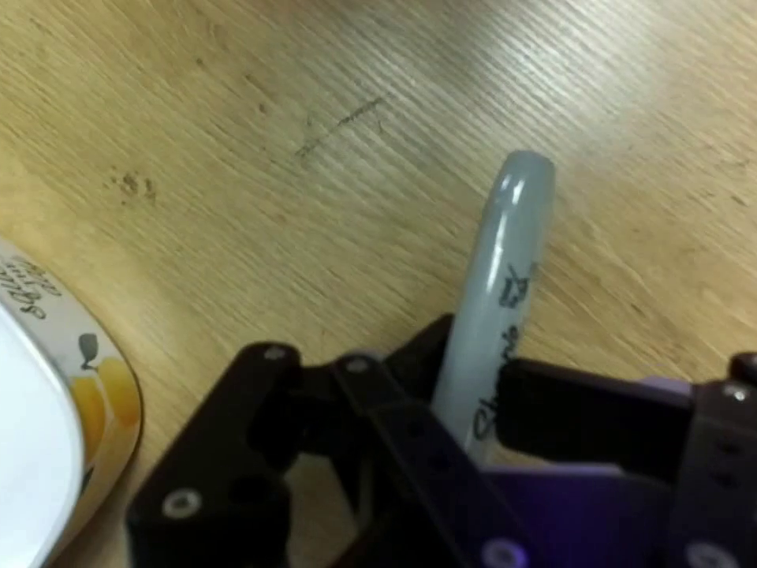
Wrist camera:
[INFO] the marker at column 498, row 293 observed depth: 0.138 metres
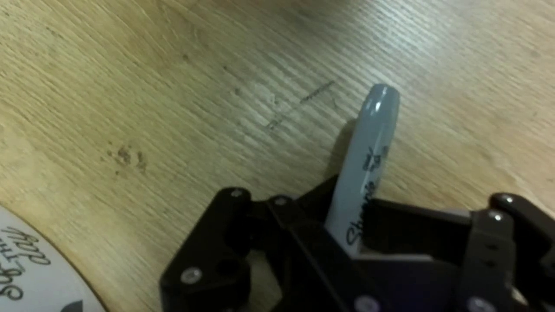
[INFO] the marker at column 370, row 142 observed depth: 0.138 metres
